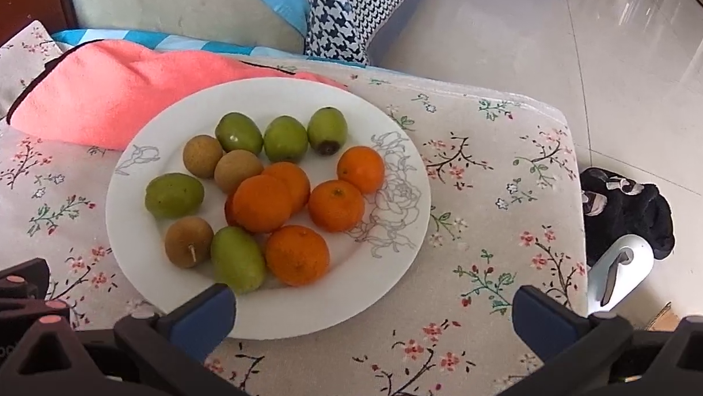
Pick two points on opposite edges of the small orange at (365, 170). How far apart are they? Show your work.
Physical span ≈ 3.0 cm
Edge pixels: (342, 155), (383, 181)
Span in pixels = √((383 − 342)² + (181 − 155)²) = 49 px
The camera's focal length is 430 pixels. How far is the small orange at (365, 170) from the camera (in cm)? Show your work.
Distance from the camera = focal length × physical span / span in pixels = 430 × 3.0 / 49 = 26.3 cm
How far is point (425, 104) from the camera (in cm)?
36.1
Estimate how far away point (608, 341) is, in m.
0.073
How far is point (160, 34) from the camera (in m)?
0.419
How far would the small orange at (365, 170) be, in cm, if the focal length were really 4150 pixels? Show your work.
Distance from the camera = focal length × physical span / span in pixels = 4150 × 3.0 / 49 = 254.1 cm
